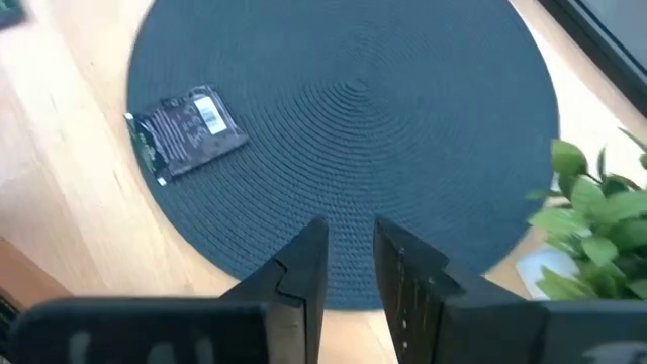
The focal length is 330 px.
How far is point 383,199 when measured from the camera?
0.853 ft

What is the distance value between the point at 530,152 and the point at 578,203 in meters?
0.128

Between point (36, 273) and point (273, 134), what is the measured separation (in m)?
0.183

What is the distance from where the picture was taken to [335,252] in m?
0.244

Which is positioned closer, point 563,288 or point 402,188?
point 563,288

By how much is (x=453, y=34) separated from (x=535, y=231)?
0.639 ft

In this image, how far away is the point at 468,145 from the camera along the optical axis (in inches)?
11.11

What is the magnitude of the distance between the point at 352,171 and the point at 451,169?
84 mm

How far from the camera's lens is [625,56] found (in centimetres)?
31.2

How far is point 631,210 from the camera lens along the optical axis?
155 mm

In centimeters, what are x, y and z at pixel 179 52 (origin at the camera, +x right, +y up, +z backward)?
(-12.3, 11.1, -27.9)

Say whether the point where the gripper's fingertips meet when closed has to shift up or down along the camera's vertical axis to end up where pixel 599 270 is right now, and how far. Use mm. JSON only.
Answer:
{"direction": "down", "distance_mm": 24}

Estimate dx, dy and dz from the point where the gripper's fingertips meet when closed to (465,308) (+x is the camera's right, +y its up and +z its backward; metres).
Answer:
(0.013, -0.003, 0.055)

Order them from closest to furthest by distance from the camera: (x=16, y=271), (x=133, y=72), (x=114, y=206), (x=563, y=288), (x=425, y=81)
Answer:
(x=563, y=288) < (x=16, y=271) < (x=114, y=206) < (x=133, y=72) < (x=425, y=81)

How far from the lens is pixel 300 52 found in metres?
0.292

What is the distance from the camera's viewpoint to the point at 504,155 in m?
0.283

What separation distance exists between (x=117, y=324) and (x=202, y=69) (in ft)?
0.911

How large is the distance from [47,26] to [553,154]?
404 millimetres

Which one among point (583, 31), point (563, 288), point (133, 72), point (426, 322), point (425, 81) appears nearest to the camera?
point (426, 322)

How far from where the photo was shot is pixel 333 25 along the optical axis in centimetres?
30.4

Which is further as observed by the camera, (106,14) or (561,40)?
(561,40)

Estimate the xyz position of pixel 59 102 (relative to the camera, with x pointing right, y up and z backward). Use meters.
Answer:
(-0.207, 0.062, -0.255)

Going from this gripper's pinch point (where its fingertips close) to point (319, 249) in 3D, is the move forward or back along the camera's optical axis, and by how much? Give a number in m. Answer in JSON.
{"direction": "back", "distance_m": 0.030}

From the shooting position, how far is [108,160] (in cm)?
24.7

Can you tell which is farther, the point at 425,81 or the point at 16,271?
the point at 425,81

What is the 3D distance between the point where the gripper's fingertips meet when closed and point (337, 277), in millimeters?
139

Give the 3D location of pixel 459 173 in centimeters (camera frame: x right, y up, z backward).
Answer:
(11.3, 0.7, -27.4)
